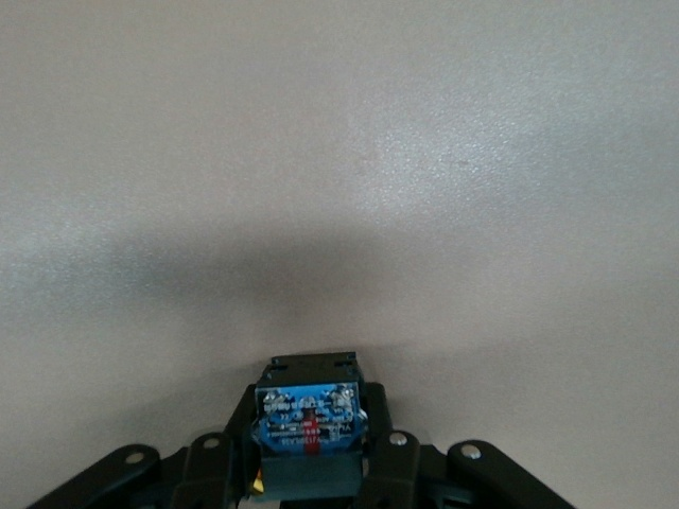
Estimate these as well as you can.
How far back from the lens is point x=401, y=130? Tell me briefly. -> 14.3 cm, roughly.
Report the depth value at point x=171, y=358. Answer in a sentence. -> It's 15.3 cm away.
Depth of point x=96, y=350 from the viewer? Tell me briefly. -> 15.3 cm from the camera.
What's the z-distance of point x=542, y=315 from the camera? Tell me briefly. -> Roughly 14.9 cm from the viewpoint.
Give me the range from the camera to point x=267, y=231. Answer in a sentence. -> I'd say 14.8 cm.
camera to point x=290, y=369 distance pls
Tell me briefly. -> Roughly 14.0 cm from the viewpoint.
Work out how far point x=545, y=462 is from the camera's viewpoint. Answer in a sentence. -> It's about 15.5 cm away.
